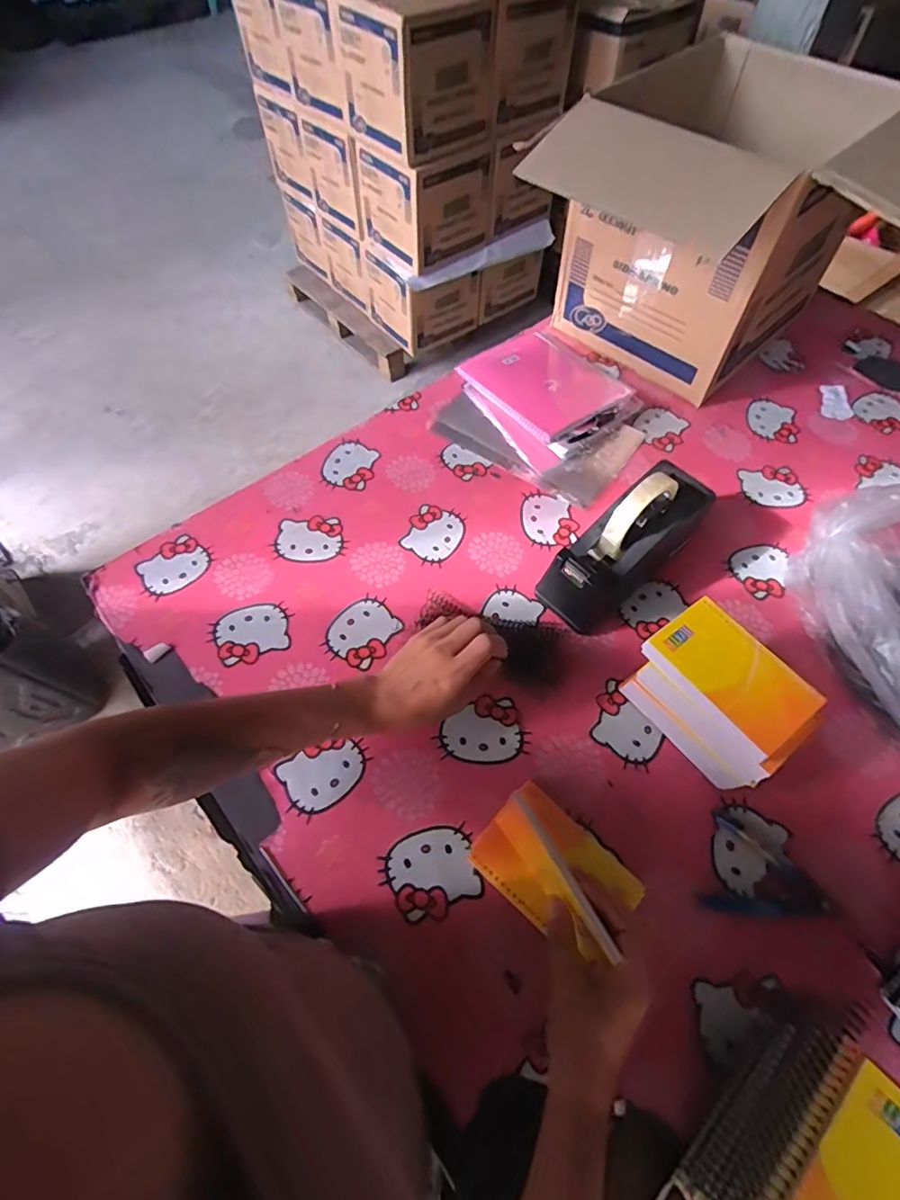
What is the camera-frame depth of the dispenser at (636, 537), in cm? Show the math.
Edge pixels: (555, 614), (695, 478)
Physical span across the view ≈ 21.4 cm
Span in pixels = √((695 − 555)² + (614 − 478)²) = 195 px
Focal length ≈ 560 px
Depth = focal length × physical span ÷ span in pixels = 560 × 21.4 ÷ 195 = 61.5 cm
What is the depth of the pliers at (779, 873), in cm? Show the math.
Edge pixels: (700, 901), (831, 901)
Physical span across the view ≈ 11.5 cm
Span in pixels = 831 − 700 = 131 px
Depth = focal length × physical span ÷ span in pixels = 560 × 11.5 ÷ 131 = 49.2 cm
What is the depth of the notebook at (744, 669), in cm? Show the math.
Edge pixels: (675, 618), (800, 744)
Physical span across the view ≈ 15.4 cm
Span in pixels = √((800 − 675)² + (744 − 618)²) = 177 px
Depth = focal length × physical span ÷ span in pixels = 560 × 15.4 ÷ 177 = 48.7 cm
